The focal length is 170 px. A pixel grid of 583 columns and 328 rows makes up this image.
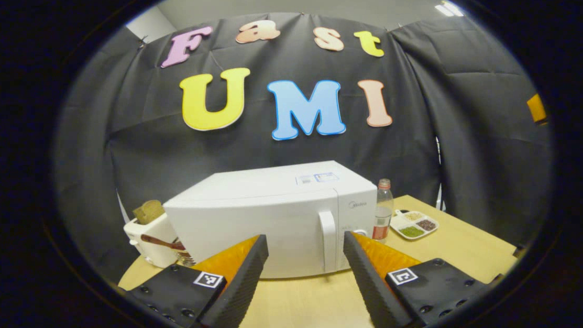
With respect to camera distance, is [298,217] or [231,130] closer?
[298,217]

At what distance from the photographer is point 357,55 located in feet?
2.534

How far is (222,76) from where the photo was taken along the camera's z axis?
0.647m

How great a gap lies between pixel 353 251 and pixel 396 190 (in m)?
0.898

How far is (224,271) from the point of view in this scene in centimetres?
8.2

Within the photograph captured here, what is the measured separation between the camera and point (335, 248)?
28.7 cm

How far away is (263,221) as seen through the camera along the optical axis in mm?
282

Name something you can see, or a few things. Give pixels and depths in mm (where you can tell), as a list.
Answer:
- wooden table (308, 302)
- red label (380, 233): 398 mm
- white microwave (251, 223): 281 mm

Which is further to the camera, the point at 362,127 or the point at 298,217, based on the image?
the point at 362,127

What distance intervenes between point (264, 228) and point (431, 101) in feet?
3.913

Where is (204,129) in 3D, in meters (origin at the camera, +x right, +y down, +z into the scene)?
(-0.388, -0.172, 0.652)

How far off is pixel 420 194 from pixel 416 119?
546mm

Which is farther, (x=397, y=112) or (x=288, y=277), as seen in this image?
(x=397, y=112)

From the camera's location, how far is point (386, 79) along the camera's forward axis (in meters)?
0.799

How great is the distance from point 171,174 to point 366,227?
2.579 feet

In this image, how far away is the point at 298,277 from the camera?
33.8 cm

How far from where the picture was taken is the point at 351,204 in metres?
0.276

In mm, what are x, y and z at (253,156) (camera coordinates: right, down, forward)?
(-167, -37, 714)
